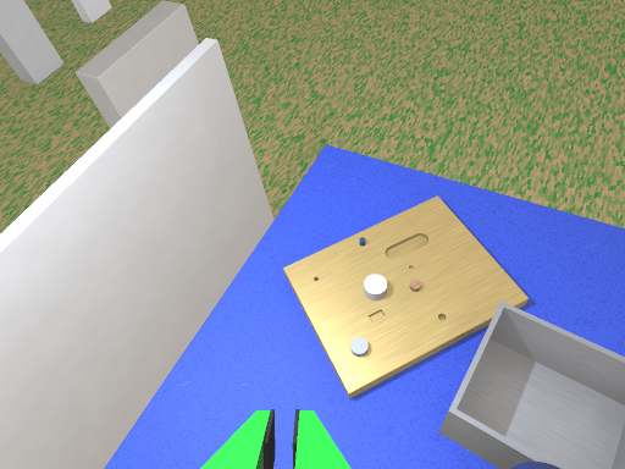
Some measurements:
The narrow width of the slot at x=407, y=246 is 0.019 m.
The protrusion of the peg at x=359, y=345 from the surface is 0.008 m.
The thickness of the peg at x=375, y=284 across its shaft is 0.025 m.
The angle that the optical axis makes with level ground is 54 deg.
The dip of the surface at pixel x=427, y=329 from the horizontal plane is 0 deg.
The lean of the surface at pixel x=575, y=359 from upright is 0 deg.
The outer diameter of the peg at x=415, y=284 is 0.012 m.
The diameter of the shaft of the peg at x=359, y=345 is 0.018 m.
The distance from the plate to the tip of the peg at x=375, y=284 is 0.015 m.
